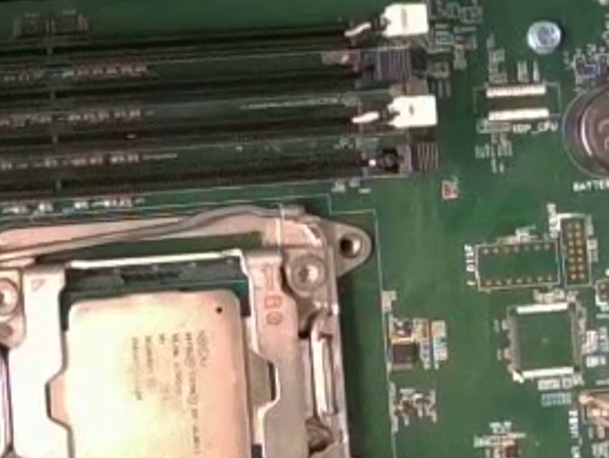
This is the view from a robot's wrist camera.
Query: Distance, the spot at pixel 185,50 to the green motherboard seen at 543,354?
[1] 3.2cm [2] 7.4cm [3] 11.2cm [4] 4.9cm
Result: [3]
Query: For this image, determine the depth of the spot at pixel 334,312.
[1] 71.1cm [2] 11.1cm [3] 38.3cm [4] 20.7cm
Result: [4]
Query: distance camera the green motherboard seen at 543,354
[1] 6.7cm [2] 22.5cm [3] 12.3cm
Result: [2]
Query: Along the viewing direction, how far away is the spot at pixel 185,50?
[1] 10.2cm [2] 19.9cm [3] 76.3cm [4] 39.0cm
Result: [2]
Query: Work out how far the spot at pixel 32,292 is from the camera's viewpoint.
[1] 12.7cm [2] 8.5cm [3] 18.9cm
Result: [3]
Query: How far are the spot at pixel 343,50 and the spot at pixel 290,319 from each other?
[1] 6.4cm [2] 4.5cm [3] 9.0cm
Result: [1]
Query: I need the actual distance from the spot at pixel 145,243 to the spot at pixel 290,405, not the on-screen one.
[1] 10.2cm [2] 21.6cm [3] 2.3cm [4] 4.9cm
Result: [4]
